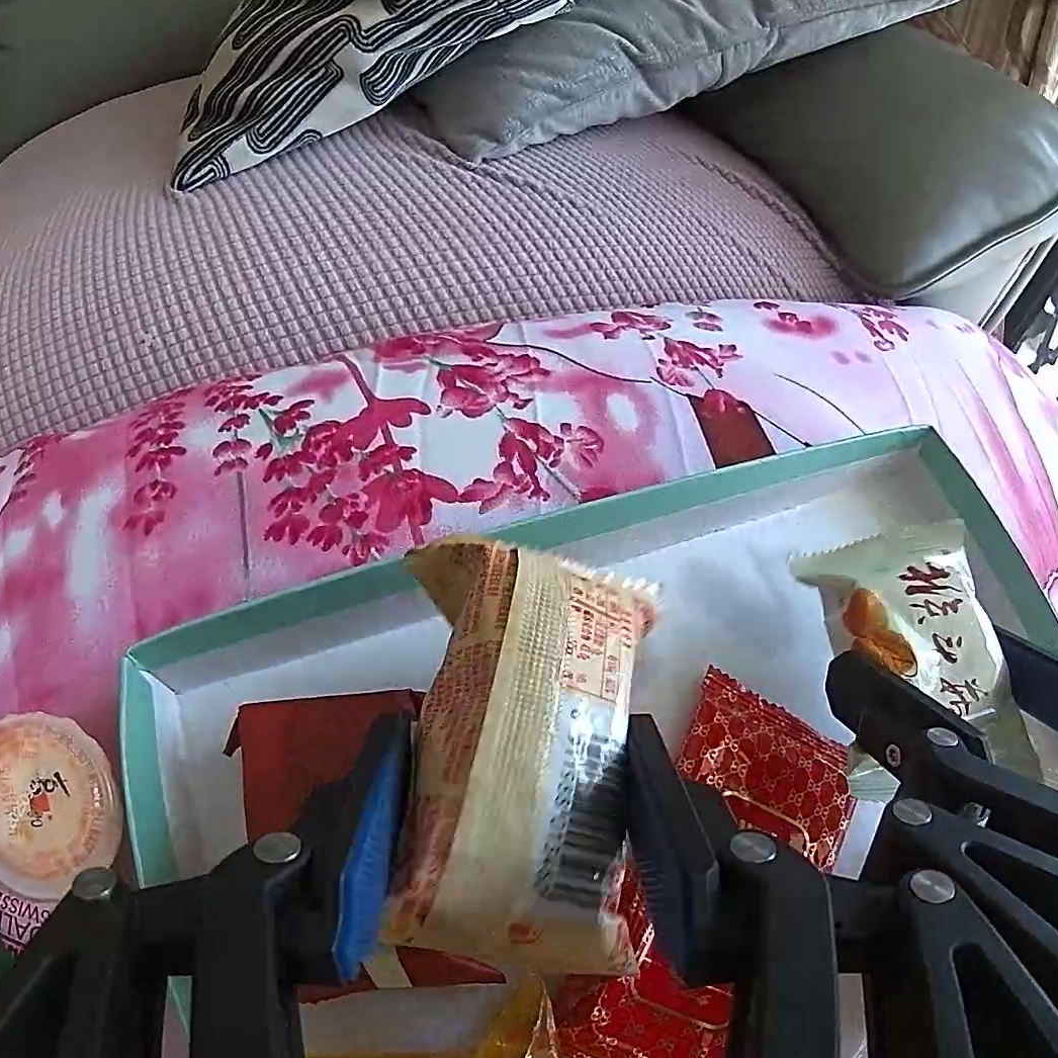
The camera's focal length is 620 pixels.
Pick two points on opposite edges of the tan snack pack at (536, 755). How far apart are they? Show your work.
Actual size ≈ 3.5 cm
Edge pixels: (418, 748), (624, 761)
Size in the image = √((624 - 418)² + (761 - 748)²) = 206 px
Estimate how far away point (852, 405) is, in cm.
23.9
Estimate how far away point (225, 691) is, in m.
0.16
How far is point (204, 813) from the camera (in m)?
0.14
